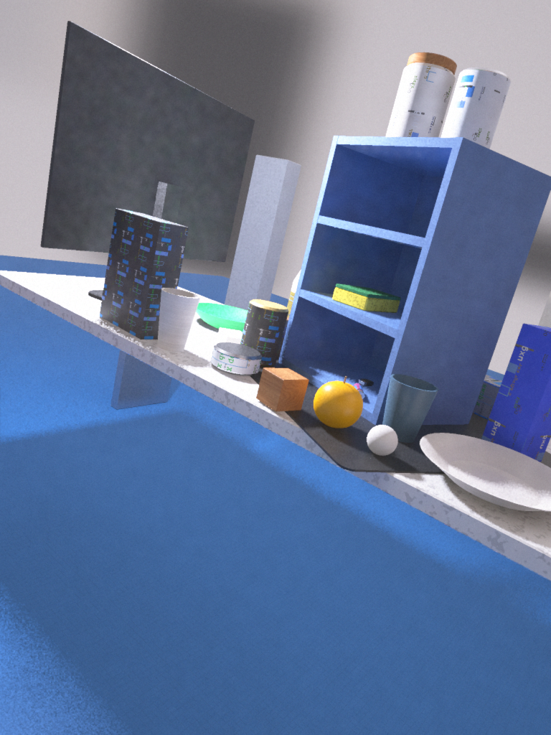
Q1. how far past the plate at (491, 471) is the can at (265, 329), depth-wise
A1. about 231 millimeters

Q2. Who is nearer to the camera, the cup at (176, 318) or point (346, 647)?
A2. the cup at (176, 318)

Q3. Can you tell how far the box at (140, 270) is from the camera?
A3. about 986 millimeters

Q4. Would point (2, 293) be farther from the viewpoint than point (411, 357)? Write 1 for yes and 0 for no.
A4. 1

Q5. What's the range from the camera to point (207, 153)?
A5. about 1327 millimeters

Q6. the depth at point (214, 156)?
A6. about 1350 millimeters

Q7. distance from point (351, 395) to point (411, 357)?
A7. about 132 millimeters

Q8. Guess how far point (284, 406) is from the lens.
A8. about 794 millimeters

